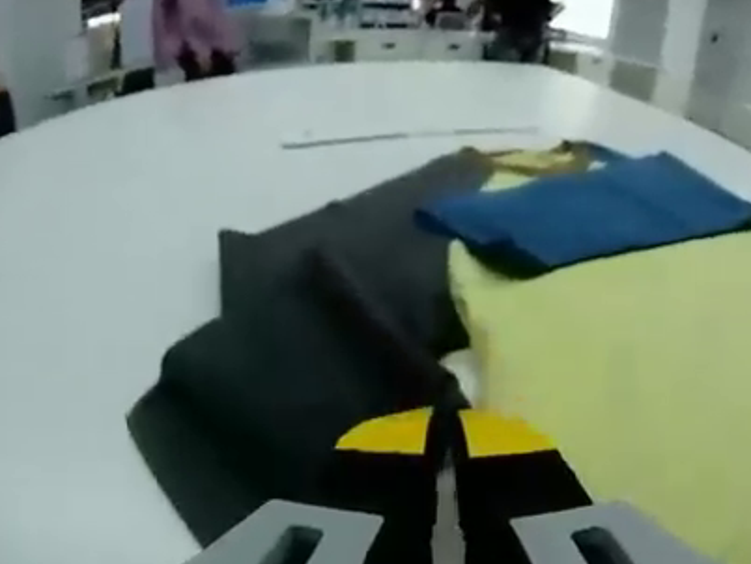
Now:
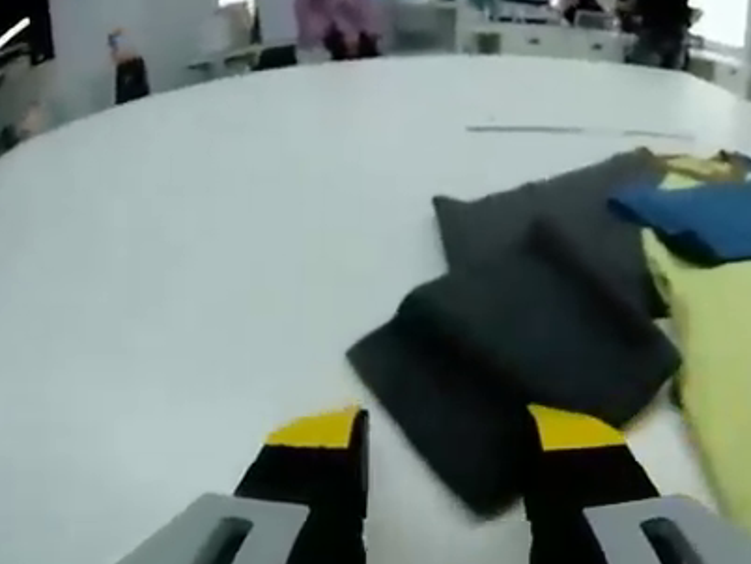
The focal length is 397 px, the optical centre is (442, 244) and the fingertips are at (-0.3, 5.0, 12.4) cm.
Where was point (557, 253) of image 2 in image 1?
[329, 285]
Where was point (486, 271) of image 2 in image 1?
[251, 314]
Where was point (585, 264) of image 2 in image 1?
[357, 296]
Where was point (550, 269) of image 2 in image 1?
[316, 307]
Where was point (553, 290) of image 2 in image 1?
[312, 333]
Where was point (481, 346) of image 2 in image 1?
[232, 406]
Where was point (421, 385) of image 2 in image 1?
[194, 452]
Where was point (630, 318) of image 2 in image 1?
[400, 357]
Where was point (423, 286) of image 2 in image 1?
[182, 341]
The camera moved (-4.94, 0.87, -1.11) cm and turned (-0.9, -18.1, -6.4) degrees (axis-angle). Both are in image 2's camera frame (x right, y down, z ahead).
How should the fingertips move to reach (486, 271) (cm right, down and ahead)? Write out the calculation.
Match in image 1: (251, 314)
Lens distortion: too large to triangulate
Depth ≈ 16.4 cm
Right of the camera = (x − centre x) × depth / focal length = (486 − 442) × 16.4 / 397 = 1.8 cm
Down from the camera = (y − centre y) × depth / focal length = (271 − 244) × 16.4 / 397 = 1.1 cm
Offset = (right, down, depth) − fingertips = (1.8, 1.1, 16.4) − (-0.3, 5.0, 12.4) = (2.1, -3.9, 4.0) cm
If I closed now, would that point be between the fingertips? no
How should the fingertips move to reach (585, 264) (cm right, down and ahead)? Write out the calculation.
Match in image 1: (357, 296)
Lens distortion: too large to triangulate
Depth ≈ 16.2 cm
Right of the camera ≈ 6.1 cm
Down from the camera ≈ 0.9 cm
Offset = (right, down, depth) − fingertips = (6.1, 0.9, 16.2) − (-0.3, 5.0, 12.4) = (6.4, -4.1, 3.8) cm
If I closed now, would that point be between the fingertips? no
